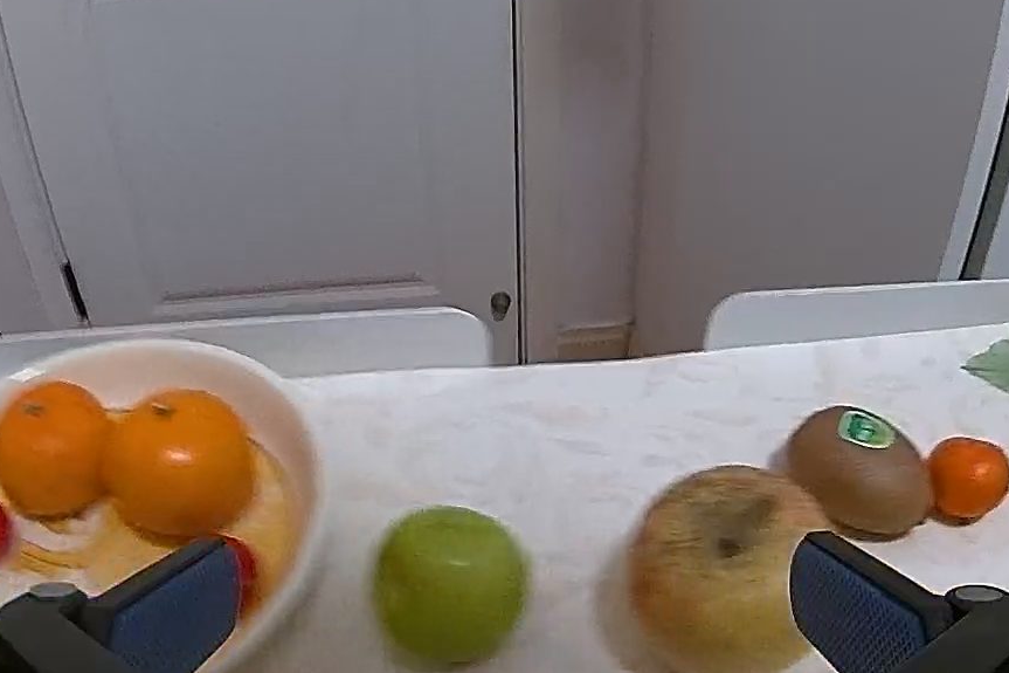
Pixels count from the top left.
To get to the large russet apple at [711, 550] in this view, which way must the green apple at [451, 571] slide, left or right?
[A] left
[B] right
B

In this gripper camera view, is the green apple at [451, 571] too wide to fit between fingers that open to 1 inch?
[A] No
[B] Yes
B

